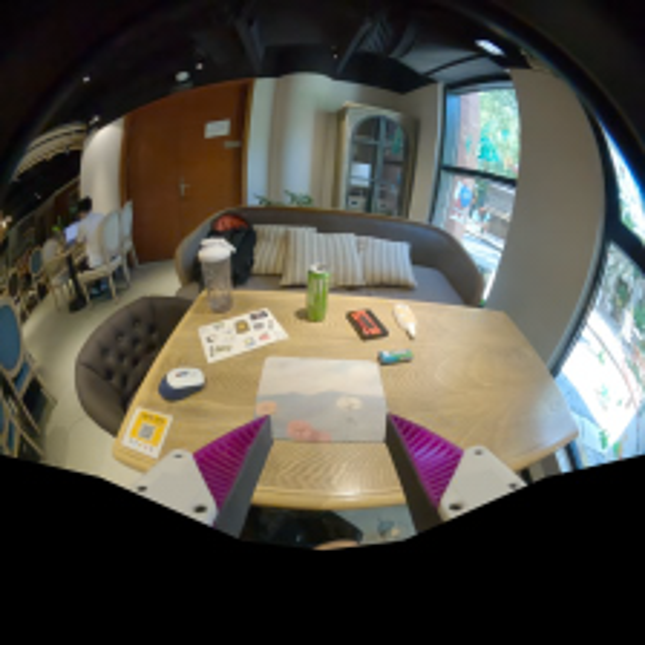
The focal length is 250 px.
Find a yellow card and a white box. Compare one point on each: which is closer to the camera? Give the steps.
Yellow card: pixel (145, 433), depth ≈ 36.4 cm
White box: pixel (323, 395), depth ≈ 49.6 cm
Depths: 36.4 < 49.6
Answer: yellow card
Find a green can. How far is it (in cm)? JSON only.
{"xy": [318, 292], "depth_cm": 66.0}
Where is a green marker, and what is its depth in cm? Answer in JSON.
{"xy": [395, 355], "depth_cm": 58.3}
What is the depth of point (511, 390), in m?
0.510
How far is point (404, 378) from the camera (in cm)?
54.8
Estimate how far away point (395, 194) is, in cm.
262.6
